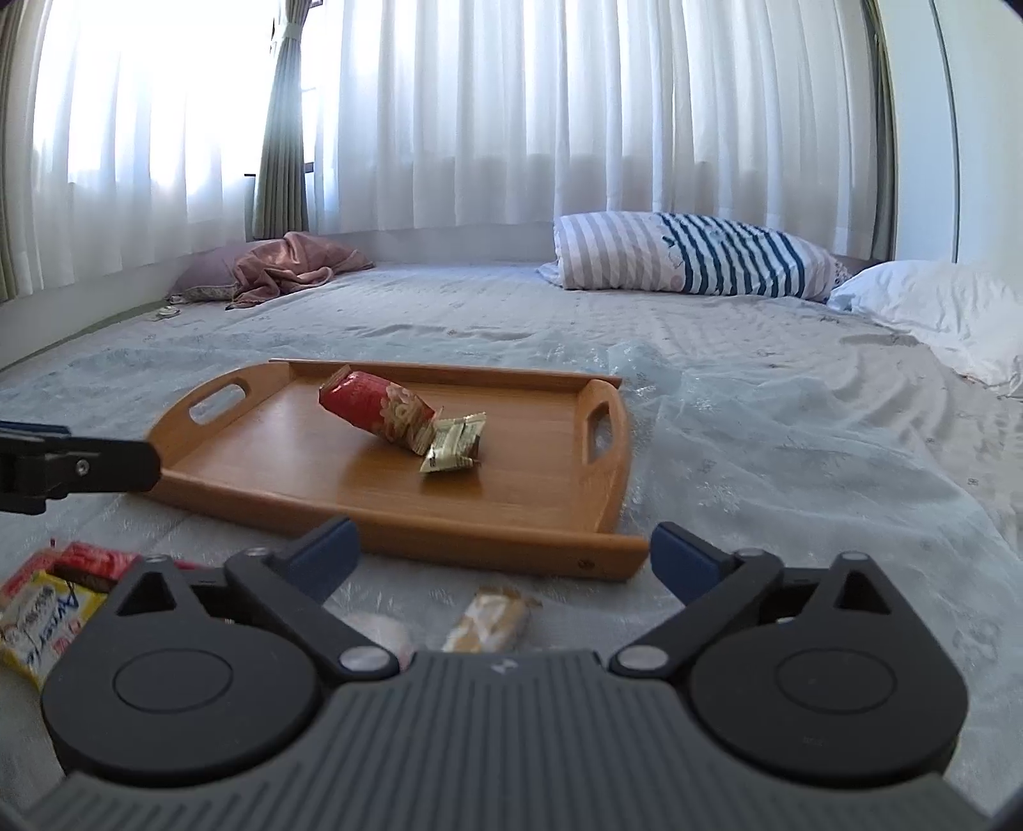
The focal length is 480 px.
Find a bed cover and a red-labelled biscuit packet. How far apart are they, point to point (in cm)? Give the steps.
Bed cover: at (800, 431), depth ≈ 34.6 cm
Red-labelled biscuit packet: at (374, 405), depth ≈ 32.9 cm
Offset in the image plane ≈ 34.0 cm
Depth offset = 34.6 − 32.9 = 1.7 cm
Distance = √(offset in the image plane² + depth offset²) = √(34.0² + 1.7²) = 34.0 cm
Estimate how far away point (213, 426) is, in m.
0.36
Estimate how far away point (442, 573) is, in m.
0.23
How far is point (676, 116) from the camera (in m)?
1.36
